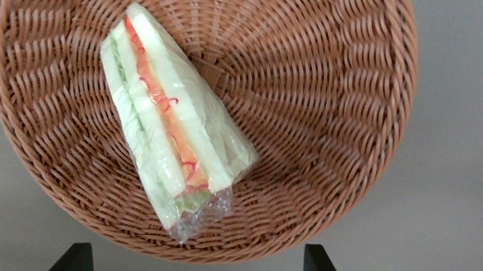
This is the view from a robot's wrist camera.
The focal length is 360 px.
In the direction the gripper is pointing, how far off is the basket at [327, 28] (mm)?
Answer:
124 millimeters.
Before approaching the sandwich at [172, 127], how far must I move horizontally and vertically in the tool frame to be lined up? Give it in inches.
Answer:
0.8 inches left, 1.9 inches up.
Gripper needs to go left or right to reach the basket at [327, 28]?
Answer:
Right.
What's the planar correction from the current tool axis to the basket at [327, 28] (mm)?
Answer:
87 millimeters right, 113 millimeters up.
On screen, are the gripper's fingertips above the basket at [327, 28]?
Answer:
No.
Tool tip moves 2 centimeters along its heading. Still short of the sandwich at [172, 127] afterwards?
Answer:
Yes.
